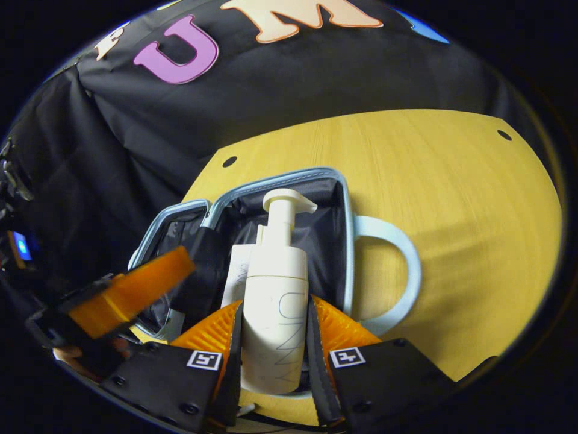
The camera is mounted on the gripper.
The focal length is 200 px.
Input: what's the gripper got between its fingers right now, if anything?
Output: a white pump bottle
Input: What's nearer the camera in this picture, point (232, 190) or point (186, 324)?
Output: point (186, 324)
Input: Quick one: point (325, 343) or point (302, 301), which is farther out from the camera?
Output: point (302, 301)
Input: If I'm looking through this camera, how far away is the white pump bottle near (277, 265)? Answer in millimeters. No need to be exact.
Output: 121
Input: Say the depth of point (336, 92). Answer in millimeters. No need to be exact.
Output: 459
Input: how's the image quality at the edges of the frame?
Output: The fisheye view is distorted and goes dark toward the edges.
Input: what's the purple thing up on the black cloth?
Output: a letter U
